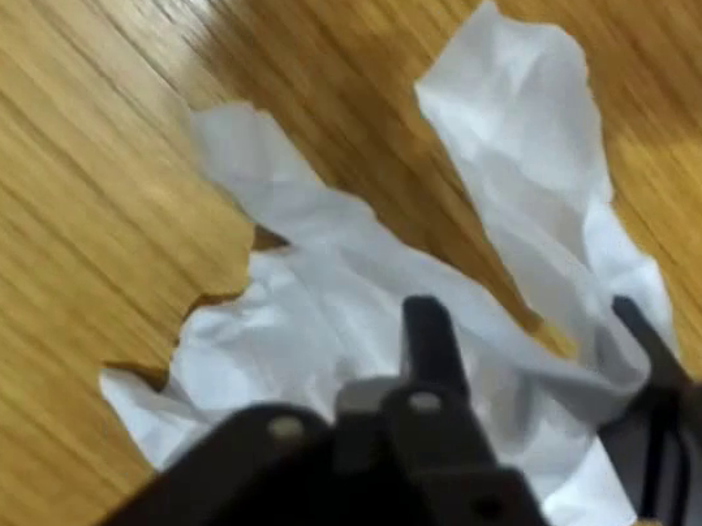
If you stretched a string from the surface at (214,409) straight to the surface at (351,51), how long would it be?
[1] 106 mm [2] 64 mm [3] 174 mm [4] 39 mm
[1] 106 mm
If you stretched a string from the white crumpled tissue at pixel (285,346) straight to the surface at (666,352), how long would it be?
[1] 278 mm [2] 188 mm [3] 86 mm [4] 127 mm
[4] 127 mm
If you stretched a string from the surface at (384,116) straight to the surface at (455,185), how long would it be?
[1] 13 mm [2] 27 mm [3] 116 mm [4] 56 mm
[2] 27 mm
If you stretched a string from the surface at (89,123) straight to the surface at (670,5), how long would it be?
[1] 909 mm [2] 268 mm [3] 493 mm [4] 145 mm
[4] 145 mm
